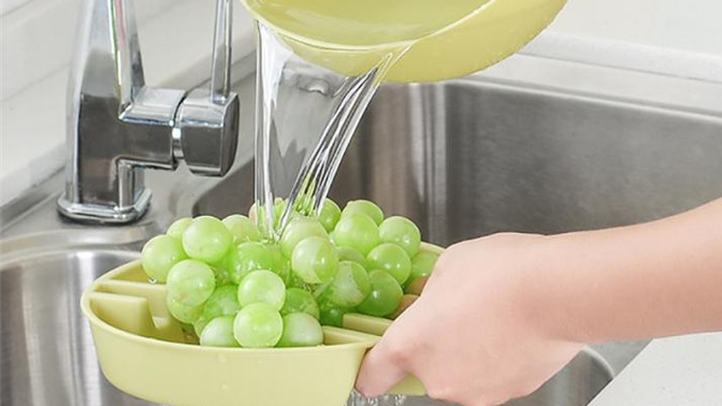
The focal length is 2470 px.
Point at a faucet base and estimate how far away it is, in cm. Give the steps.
Location: (105, 211)
Opposite edges: (60, 213), (148, 208)
Span in pixels = sqrt((148 - 60)^2 + (213 - 208)^2) = 88 px
Actual span ≈ 4.9 cm
Depth = focal length * actual span / span in pixels = 2470 * 4.9 / 88 = 137.5 cm
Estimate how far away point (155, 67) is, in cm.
151.6
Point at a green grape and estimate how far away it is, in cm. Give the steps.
Location: (207, 240)
Opposite edges: (182, 235), (232, 244)
Span in pixels = sqrt((232 - 182)^2 + (244 - 235)^2) = 51 px
Actual span ≈ 2.4 cm
Depth = focal length * actual span / span in pixels = 2470 * 2.4 / 51 = 116.2 cm
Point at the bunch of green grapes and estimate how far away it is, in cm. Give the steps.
Location: (287, 274)
Opposite edges: (154, 280), (437, 257)
Span in pixels = sqrt((437 - 154)^2 + (280 - 257)^2) = 284 px
Actual span ≈ 13.5 cm
Depth = focal length * actual span / span in pixels = 2470 * 13.5 / 284 = 117.4 cm
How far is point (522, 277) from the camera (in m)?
1.096
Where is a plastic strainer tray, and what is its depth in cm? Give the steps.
Location: (222, 372)
Opposite edges: (94, 333), (422, 391)
Span in pixels = sqrt((422 - 94)^2 + (391 - 333)^2) = 333 px
Actual span ≈ 15.2 cm
Depth = focal length * actual span / span in pixels = 2470 * 15.2 / 333 = 112.7 cm
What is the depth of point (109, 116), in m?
1.363
